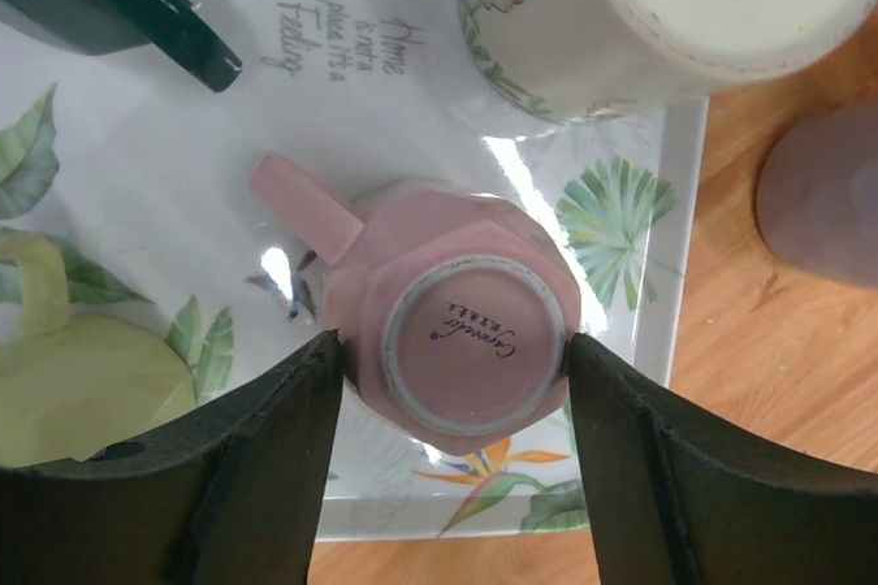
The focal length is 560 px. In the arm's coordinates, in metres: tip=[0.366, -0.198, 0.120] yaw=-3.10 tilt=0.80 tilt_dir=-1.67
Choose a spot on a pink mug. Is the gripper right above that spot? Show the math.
Pink mug: at (452, 291)
Spot straight below the gripper: (454, 344)
Gap right in the image ≈ -0.002 m
Gap up in the image ≈ 0.015 m
Image right, in the arm's axes = (cos(yaw), sin(yaw)) = (cos(-3.10), sin(-3.10)) = (-0.999, -0.042)
Image up, in the arm's axes = (-sin(yaw), cos(yaw)) = (0.042, -0.999)
Move = gap right × image right + gap up × image up = -0.002 × (-0.999, -0.042) + 0.015 × (0.042, -0.999) = (0.003, -0.015) m
New position = tip + move = (0.366, -0.198) + (0.003, -0.015) = (0.369, -0.213) m
Distance to move = √(0.003² + (-0.015)²) = 0.015 m
Lined up (within 0.02 m)? 0.015 < 0.02, so yes
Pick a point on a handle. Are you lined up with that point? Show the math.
Handle: at (290, 191)
Spot straight below the gripper: (454, 344)
Gap right in the image ≈ -0.047 m
Gap up in the image ≈ 0.041 m
Image right, in the arm's axes = (cos(yaw), sin(yaw)) = (cos(-3.10), sin(-3.10)) = (-0.999, -0.042)
Image up, in the arm's axes = (-sin(yaw), cos(yaw)) = (0.042, -0.999)
Move = gap right × image right + gap up × image up = -0.047 × (-0.999, -0.042) + 0.041 × (0.042, -0.999) = (0.049, -0.039) m
New position = tip + move = (0.366, -0.198) + (0.049, -0.039) = (0.415, -0.237) m
Distance to move = √(0.049² + (-0.039)²) = 0.063 m
Lined up (within 0.02 m)? 0.063 ≥ 0.02, so no
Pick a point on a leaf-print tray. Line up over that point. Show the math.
Leaf-print tray: at (87, 150)
Spot straight below the gripper: (454, 344)
Gap right in the image ≈ -0.132 m
Gap up in the image ≈ 0.058 m
Image right, in the arm's axes = (cos(yaw), sin(yaw)) = (cos(-3.10), sin(-3.10)) = (-0.999, -0.042)
Image up, in the arm's axes = (-sin(yaw), cos(yaw)) = (0.042, -0.999)
Move = gap right × image right + gap up × image up = -0.132 × (-0.999, -0.042) + 0.058 × (0.042, -0.999) = (0.134, -0.052) m
New position = tip + move = (0.366, -0.198) + (0.134, -0.052) = (0.500, -0.250) m
Distance to move = √(0.134² + (-0.052)²) = 0.144 m
Lined up before the move (within 0.02 m)? 0.144 ≥ 0.02, so no
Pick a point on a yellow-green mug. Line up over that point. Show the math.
Yellow-green mug: at (26, 403)
Spot straight below the gripper: (454, 344)
Gap right in the image ≈ -0.118 m
Gap up in the image ≈ -0.021 m
Image right, in the arm's axes = (cos(yaw), sin(yaw)) = (cos(-3.10), sin(-3.10)) = (-0.999, -0.042)
Image up, in the arm's axes = (-sin(yaw), cos(yaw)) = (0.042, -0.999)
Move = gap right × image right + gap up × image up = -0.118 × (-0.999, -0.042) + (-0.021) × (0.042, -0.999) = (0.117, 0.026) m
New position = tip + move = (0.366, -0.198) + (0.117, 0.026) = (0.483, -0.172) m
Distance to move = √(0.117² + 0.026²) = 0.120 m
Lined up before the move (within 0.02 m)? 0.120 ≥ 0.02, so no
